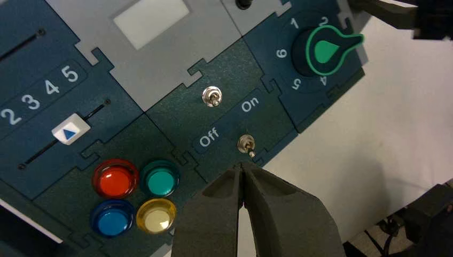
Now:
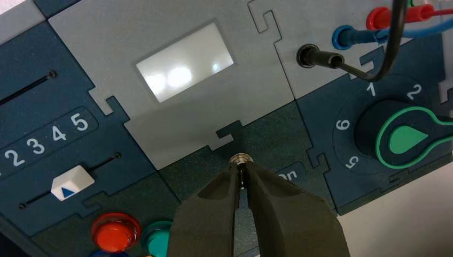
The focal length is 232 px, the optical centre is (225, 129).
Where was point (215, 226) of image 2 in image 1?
on the gripper
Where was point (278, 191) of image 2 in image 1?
on the gripper
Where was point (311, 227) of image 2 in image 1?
on the gripper
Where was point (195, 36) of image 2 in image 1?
out of view
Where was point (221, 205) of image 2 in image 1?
on the gripper
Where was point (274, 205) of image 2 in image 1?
on the gripper
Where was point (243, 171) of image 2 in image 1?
on the gripper
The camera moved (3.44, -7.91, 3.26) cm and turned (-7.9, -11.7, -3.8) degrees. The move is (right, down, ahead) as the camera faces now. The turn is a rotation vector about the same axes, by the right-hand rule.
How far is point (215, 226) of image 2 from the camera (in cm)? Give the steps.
In image 1: it moves with the camera, so can't triangulate
Depth by eye ≈ 7.1 cm
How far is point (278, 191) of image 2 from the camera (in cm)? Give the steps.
In image 1: it moves with the camera, so can't triangulate
Depth by eye ≈ 9.2 cm
